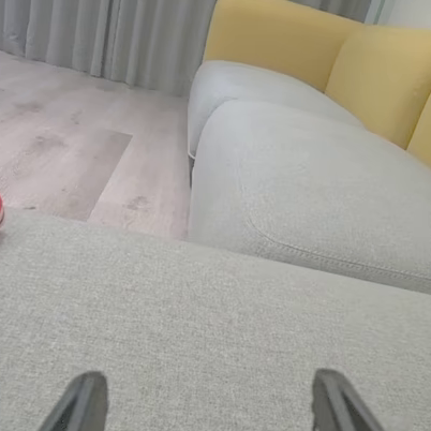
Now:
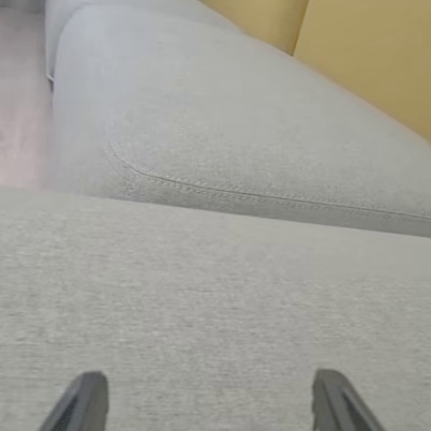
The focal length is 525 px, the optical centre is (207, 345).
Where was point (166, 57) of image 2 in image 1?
[297, 151]
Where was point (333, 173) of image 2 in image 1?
[426, 253]
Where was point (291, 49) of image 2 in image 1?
[405, 144]
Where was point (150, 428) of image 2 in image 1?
[289, 373]
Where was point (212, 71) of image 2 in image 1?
[334, 164]
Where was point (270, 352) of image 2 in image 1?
[359, 352]
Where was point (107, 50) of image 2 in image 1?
[249, 142]
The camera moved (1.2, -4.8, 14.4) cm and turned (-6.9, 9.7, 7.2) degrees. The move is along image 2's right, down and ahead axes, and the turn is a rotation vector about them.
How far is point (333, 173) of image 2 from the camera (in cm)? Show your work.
Match in image 1: (426, 253)
Lens distortion: small
Without the rotation = (426, 253) rotated by (6.9, -9.7, -7.2) degrees = (316, 172)
Shift in x = 316 - 333 = -17 px
Pixels from centre = 316 - 207 = 109 px
Depth = (focal length * move right - pixels from centre * move ahead) / shift = (525 * 1.2 - 109 * 14.4) / (-17) = (630 - 1569.6) / (-17) = -939.6 / (-17) = 55.3 cm
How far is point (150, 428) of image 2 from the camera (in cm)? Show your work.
Match in image 1: (289, 373)
Lens distortion: small
Without the rotation = (289, 373) rotated by (6.9, -9.7, -7.2) degrees = (199, 305)
Shift in y = 305 - 428 = -123 px
Pixels from centre = 305 - 345 = -40 px
Depth = (focal length * move down - pixels from centre * move ahead) / shift = (525 * (-4.8) - (-40) * 14.4) / (-123) = (-2520 - (-576)) / (-123) = -1944 / (-123) = 15.8 cm
